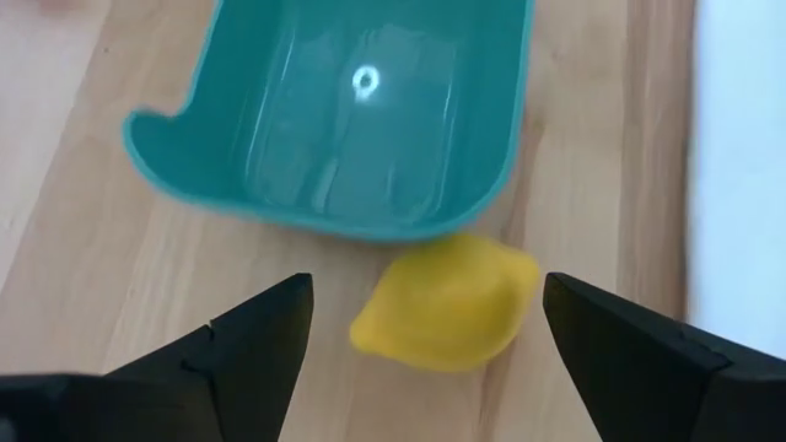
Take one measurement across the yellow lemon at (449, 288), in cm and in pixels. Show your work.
Actual span ≈ 4.6 cm
Endpoints: (420, 368), (470, 235)
Span in the image = √((470 - 420)² + (368 - 235)²) = 142 px
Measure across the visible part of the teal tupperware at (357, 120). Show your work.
Actual span ≈ 10.3 cm
Endpoints: (125, 120), (520, 120)
Span in the image = 520 - 125 = 395 px
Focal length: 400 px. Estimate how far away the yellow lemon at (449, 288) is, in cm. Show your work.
Distance from the camera = focal length · actual span / span in the image = 400 · 4.6 / 142 = 13.0 cm
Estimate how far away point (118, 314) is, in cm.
14.7
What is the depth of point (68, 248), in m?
0.15
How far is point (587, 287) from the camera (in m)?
0.09
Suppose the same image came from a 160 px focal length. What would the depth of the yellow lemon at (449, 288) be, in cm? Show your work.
Distance from the camera = focal length · actual span / span in the image = 160 · 4.6 / 142 = 5.2 cm
